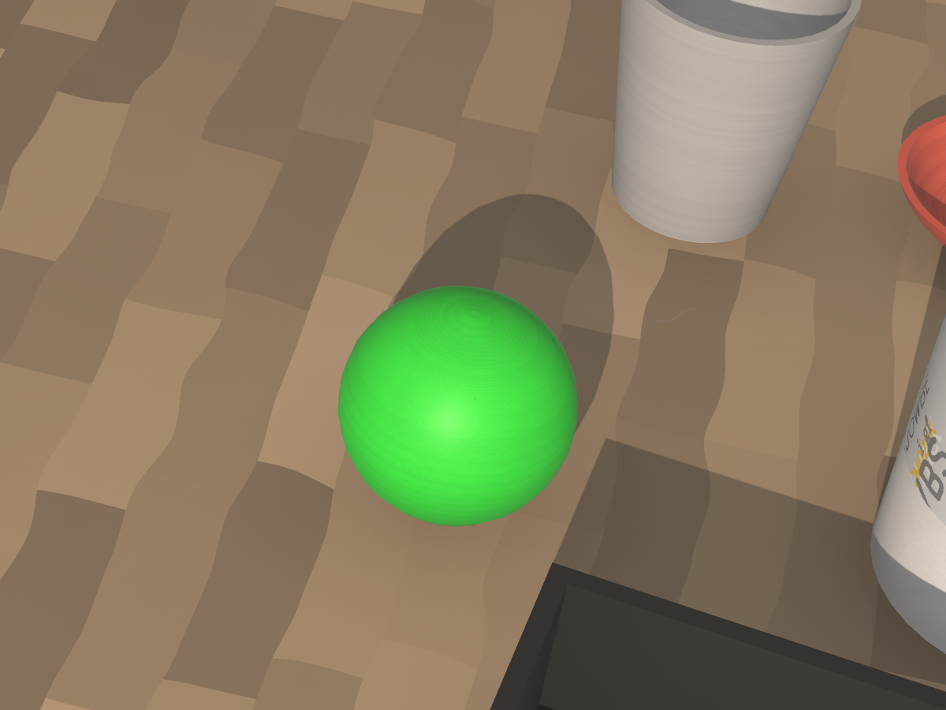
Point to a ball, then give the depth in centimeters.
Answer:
(458,405), 66.7 centimeters

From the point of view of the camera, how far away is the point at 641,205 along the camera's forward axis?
2.704ft

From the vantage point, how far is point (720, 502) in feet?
2.41

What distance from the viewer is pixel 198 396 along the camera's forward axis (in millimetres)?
738

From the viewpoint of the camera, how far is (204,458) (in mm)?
719

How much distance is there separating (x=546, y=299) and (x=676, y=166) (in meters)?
0.06

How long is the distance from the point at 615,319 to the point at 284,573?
15.7 centimetres

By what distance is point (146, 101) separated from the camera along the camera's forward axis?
842 millimetres

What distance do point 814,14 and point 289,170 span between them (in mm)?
178

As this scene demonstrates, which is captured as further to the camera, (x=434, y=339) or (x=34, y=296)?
(x=34, y=296)

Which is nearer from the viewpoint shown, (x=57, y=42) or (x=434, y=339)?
(x=434, y=339)

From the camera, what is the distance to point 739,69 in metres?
0.77

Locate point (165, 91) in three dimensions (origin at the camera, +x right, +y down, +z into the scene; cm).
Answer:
(-10.3, -8.9, 84.8)

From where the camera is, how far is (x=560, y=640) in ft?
2.09

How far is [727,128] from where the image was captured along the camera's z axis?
787 mm

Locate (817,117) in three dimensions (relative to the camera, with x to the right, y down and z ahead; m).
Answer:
(0.122, -0.084, 0.889)

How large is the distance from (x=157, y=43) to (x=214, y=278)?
12.6 centimetres

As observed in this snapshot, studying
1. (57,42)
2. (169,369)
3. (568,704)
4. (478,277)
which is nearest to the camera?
(568,704)
